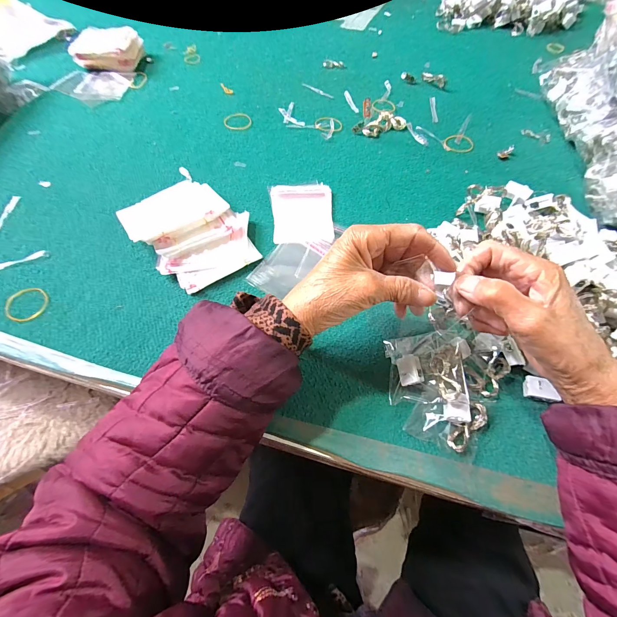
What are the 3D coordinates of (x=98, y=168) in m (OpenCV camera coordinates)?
(-0.308, -0.206, 0.442)

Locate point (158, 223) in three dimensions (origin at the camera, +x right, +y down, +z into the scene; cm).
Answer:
(-17.1, -9.7, 34.5)

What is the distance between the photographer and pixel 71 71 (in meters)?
0.569

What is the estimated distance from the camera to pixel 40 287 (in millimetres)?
346

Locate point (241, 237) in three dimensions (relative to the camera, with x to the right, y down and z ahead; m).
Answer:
(-0.082, -0.086, 0.365)

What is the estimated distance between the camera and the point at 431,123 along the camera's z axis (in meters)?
0.490

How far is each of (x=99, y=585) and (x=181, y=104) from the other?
2.042 ft

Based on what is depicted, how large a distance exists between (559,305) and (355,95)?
49.3 cm

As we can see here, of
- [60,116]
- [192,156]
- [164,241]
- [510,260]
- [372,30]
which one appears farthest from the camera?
[372,30]

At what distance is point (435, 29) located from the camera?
25.25 inches

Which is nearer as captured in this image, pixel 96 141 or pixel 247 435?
pixel 247 435

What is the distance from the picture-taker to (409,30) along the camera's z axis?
64.6 centimetres

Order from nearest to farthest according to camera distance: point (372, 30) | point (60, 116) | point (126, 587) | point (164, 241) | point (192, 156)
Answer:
1. point (126, 587)
2. point (164, 241)
3. point (192, 156)
4. point (60, 116)
5. point (372, 30)

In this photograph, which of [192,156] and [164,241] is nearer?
[164,241]

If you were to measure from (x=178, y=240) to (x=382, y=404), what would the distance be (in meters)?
0.290

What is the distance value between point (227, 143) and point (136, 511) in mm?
476

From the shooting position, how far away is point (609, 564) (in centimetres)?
20.3

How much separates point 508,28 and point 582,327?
2.571 feet

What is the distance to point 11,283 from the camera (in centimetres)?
35.0

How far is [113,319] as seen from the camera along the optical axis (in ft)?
1.076

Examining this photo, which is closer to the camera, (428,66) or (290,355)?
(290,355)

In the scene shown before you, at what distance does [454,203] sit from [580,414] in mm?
292

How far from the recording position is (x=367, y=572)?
647mm
